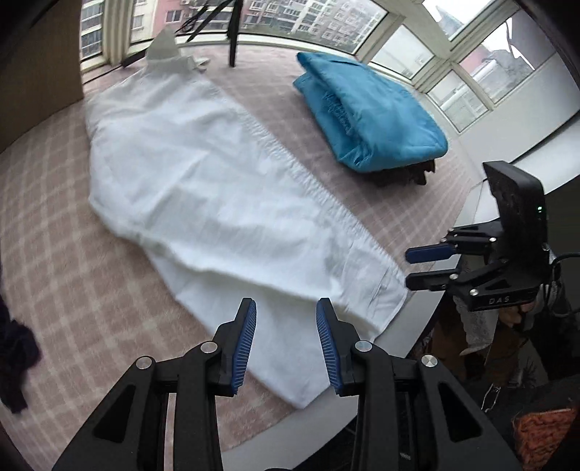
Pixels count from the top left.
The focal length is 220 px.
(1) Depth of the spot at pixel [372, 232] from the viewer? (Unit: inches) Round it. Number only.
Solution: 13
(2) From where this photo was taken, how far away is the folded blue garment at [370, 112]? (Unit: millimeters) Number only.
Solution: 290
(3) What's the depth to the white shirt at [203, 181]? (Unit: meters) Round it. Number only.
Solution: 0.23
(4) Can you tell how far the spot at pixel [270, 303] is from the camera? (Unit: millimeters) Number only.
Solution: 236
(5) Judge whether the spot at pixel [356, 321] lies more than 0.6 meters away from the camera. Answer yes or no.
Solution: No
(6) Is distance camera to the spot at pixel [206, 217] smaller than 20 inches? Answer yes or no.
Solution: Yes
